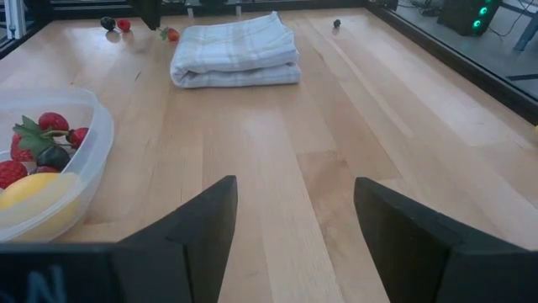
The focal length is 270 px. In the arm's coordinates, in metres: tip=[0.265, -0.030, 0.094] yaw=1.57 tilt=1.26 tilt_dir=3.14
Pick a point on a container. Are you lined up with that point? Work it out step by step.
Container: at (38, 219)
Where the gripper would land if lowered straight down: below the picture
Error right in the picture ~ -0.157 m
Error up in the picture ~ 0.034 m
Picture right, in the arm's axes = (cos(yaw), sin(yaw)) = (cos(1.57), sin(1.57)) = (0.001, 1.000)
Picture up, in the arm's axes = (-sin(yaw), cos(yaw)) = (-1.000, 0.001)
Move = error right * picture right + error up * picture up = -0.157 * (0.001, 1.000) + 0.034 * (-1.000, 0.001) = (-0.034, -0.157) m
Target = tip + move = (0.265, -0.030) + (-0.034, -0.157) = (0.231, -0.187) m
Length of the move = sqrt((-0.034)**2 + (-0.157)**2) = 0.161 m
Lined up (within 0.02 m)? 0.161 >= 0.02, so no
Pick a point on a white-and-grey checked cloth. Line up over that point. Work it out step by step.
White-and-grey checked cloth: at (238, 54)
Where the gripper would land if lowered straight down: below the picture
Error right in the picture ~ -0.050 m
Error up in the picture ~ 0.284 m
Picture right, in the arm's axes = (cos(yaw), sin(yaw)) = (cos(1.57), sin(1.57)) = (0.001, 1.000)
Picture up, in the arm's axes = (-sin(yaw), cos(yaw)) = (-1.000, 0.001)
Move = error right * picture right + error up * picture up = -0.050 * (0.001, 1.000) + 0.284 * (-1.000, 0.001) = (-0.284, -0.050) m
Target = tip + move = (0.265, -0.030) + (-0.284, -0.050) = (-0.019, -0.080) m
Length of the move = sqrt((-0.284)**2 + (-0.050)**2) = 0.288 m
Already lined up (within 0.02 m)? 0.288 >= 0.02, so no
